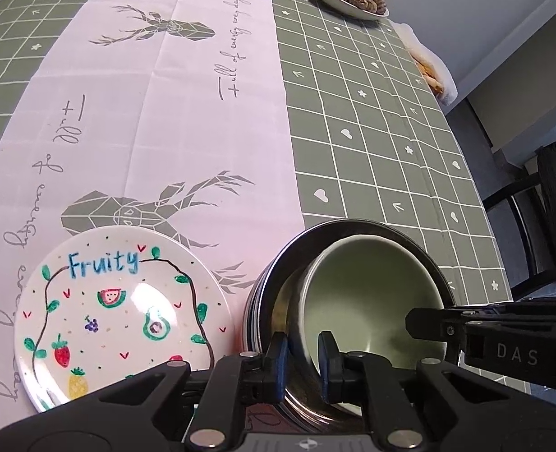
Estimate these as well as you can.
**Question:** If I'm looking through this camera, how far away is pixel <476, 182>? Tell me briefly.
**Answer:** 189.7 centimetres.

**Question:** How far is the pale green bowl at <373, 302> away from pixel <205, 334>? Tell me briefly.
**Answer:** approx 10.9 centimetres

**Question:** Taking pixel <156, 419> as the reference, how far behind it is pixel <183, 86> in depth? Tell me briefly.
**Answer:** Looks like 27.1 centimetres.

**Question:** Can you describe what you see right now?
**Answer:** I see a table with a checked green cloth and a pale deer-print runner, a white plate painted with fruit, and a pale green bowl tilted inside some nested metal bowls, with black gripper parts in front.

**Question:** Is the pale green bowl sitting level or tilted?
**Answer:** It is tilted on its side, resting inside a larger bowl.

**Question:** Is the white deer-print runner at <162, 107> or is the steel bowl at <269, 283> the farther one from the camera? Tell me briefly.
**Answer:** It would be the white deer-print runner.

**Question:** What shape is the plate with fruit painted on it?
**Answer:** The painted plate is round.

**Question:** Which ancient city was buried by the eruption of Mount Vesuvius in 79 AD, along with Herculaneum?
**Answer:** Pompeii was buried by that eruption.

